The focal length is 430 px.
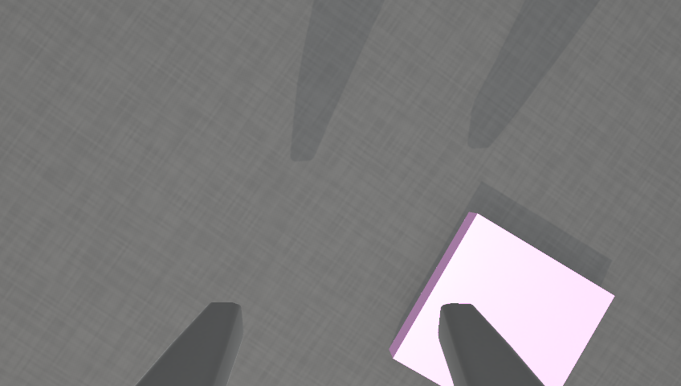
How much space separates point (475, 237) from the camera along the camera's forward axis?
133 mm

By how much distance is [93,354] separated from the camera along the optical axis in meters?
0.13

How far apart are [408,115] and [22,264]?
130 millimetres

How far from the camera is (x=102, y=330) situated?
13.4cm

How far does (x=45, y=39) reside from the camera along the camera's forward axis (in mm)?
132

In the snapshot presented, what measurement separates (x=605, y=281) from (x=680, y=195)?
0.128 ft

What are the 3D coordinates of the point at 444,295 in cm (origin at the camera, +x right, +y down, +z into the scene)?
(3.2, 3.2, 13.3)

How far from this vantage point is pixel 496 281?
0.13m

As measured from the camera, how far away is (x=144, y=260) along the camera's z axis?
0.442 ft

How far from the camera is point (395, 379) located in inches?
5.52

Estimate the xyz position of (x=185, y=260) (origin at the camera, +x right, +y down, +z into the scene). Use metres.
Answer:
(-0.049, 0.022, 0.135)

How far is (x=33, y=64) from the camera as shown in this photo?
0.431 ft

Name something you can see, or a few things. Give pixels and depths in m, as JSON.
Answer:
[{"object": "tile", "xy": [509, 298], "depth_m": 0.134}]

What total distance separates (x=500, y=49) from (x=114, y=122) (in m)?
0.13
